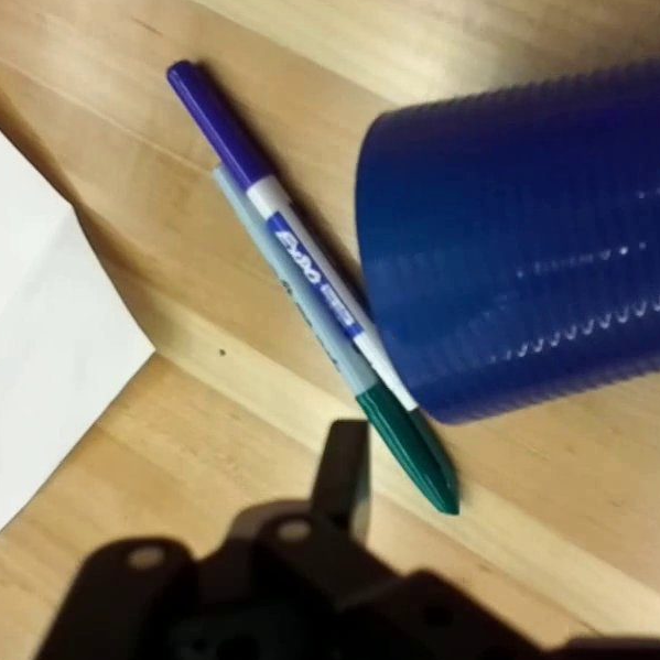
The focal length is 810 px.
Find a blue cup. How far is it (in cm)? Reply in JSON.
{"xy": [608, 229], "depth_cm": 15.5}
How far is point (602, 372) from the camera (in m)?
0.17
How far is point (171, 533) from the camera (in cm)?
35.7
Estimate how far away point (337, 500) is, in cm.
12.6
